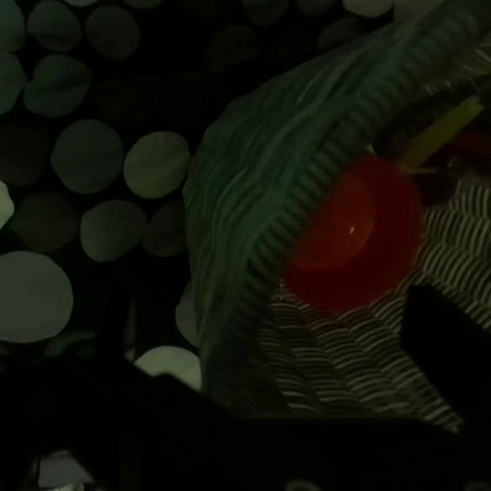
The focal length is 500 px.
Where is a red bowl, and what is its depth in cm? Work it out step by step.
Location: (352, 260)
Edges: (321, 308), (405, 174)
Apparent size = sqrt((405 - 321)^2 + (308 - 174)^2) = 158 px
Physical size: about 12.2 cm
Distance from the camera = focal length * physical size / apparent size = 500 * 12.2 / 158 = 38.6 cm
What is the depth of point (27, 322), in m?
0.42
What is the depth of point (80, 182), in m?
0.38
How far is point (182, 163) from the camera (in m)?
0.38
